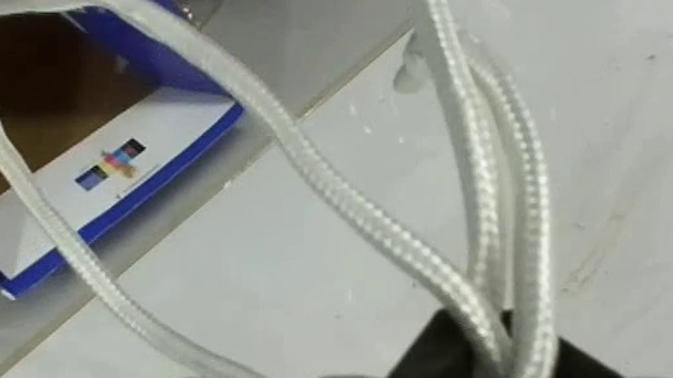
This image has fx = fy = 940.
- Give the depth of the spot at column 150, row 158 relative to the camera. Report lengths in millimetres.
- About 513 mm from the camera.
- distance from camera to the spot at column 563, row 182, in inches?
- I'd say 16.8 in.
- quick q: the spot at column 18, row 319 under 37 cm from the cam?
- no
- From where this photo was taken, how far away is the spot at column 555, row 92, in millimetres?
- Approximately 469 mm.
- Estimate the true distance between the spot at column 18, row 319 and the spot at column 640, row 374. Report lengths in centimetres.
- 32.5 cm or so.
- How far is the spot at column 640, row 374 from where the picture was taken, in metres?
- Around 0.347 m.
